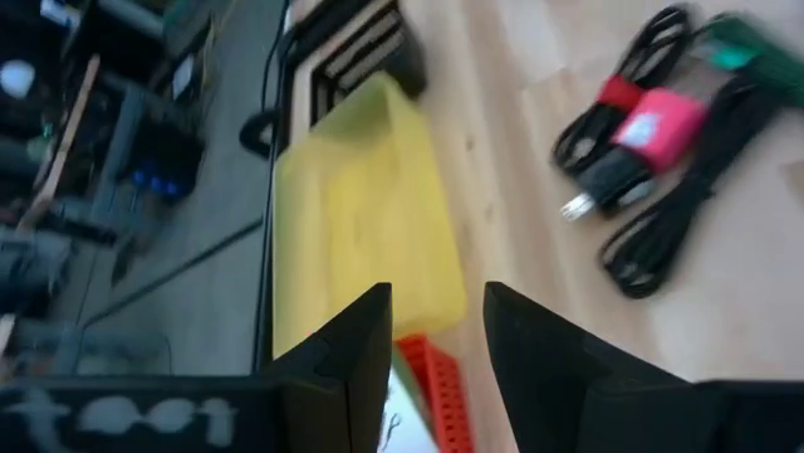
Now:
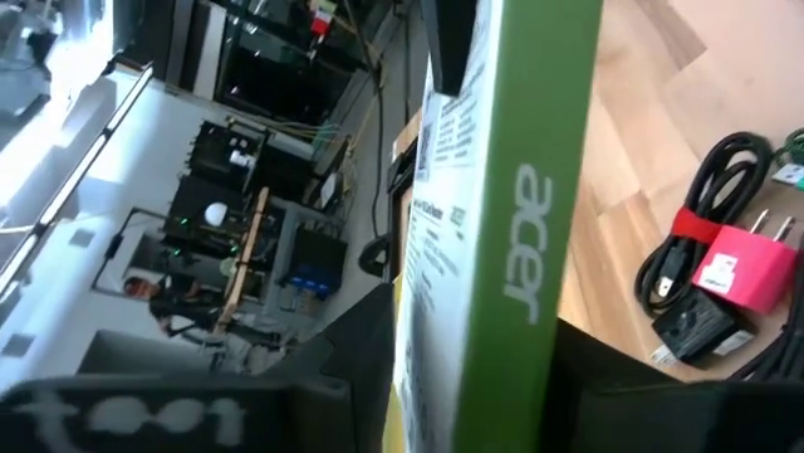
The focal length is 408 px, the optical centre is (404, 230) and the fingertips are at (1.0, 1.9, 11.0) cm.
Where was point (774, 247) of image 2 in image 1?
[688, 107]
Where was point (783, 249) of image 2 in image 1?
[694, 110]
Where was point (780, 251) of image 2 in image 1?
[692, 111]
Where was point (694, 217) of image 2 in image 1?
[621, 83]
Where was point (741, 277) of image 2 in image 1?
[655, 135]
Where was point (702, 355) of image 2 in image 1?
[612, 203]
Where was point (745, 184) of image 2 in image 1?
[671, 54]
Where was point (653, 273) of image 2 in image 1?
[574, 137]
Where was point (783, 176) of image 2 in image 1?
[697, 53]
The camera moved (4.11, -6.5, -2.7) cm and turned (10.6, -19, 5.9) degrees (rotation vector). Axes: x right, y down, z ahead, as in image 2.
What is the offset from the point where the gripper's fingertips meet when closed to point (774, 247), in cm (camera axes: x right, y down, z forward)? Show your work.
Same point in image 1: (688, 107)
Lens distortion: small
With the camera's turn undone = (688, 107) rotated by (-10.6, 19, -5.9) degrees = (916, 112)
Parallax in x = 916 − 774 = 142 px
Pixels from centre = 916 − 404 = 512 px
Depth = (focal length × move right − pixels from centre × move ahead) / parallax = (408 × 4.11 − 512 × (-2.7)) / 142 = (1676.88 − (-1382.4)) / 142 = 3059.28 / 142 = 21.5 cm
Right of the camera ≈ 19.8 cm
Down from the camera ≈ 0.9 cm
From the fingertips = (right, down, depth) − fingertips = (19.8, 0.9, 21.5) − (1.0, 1.9, 11.0) = (18.8, -1.0, 10.5) cm
If I closed now, would that point be between the fingertips? no
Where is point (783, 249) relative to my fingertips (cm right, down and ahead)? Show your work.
Same point in image 1: (694, 110)
Lens distortion: small
With the camera's turn undone = (694, 110) rotated by (-10.6, 19, -5.9) degrees = (928, 114)
Parallax in x = 928 − 783 = 145 px
Pixels from centre = 928 − 404 = 524 px
Depth = (focal length × move right − pixels from centre × move ahead) / parallax = (408 × 4.11 − 524 × (-2.7)) / 145 = (1676.88 − (-1414.8)) / 145 = 3091.68 / 145 = 21.3 cm
Right of the camera ≈ 20.0 cm
Down from the camera ≈ 1.0 cm
From the fingertips = (right, down, depth) − fingertips = (20.0, 1.0, 21.3) − (1.0, 1.9, 11.0) = (19.0, -0.9, 10.3) cm
If I closed now, would that point be between the fingertips? no
